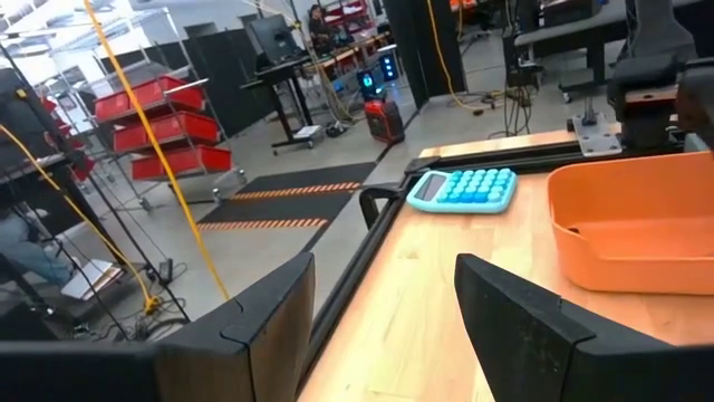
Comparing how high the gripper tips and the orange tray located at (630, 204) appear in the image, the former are lower.
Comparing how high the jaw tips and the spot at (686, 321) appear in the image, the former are higher.
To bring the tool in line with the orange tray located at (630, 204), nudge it right.
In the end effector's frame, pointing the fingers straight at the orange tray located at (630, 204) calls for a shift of 30 centimetres right and 8 centimetres down.
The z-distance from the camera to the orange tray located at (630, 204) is 41 centimetres.
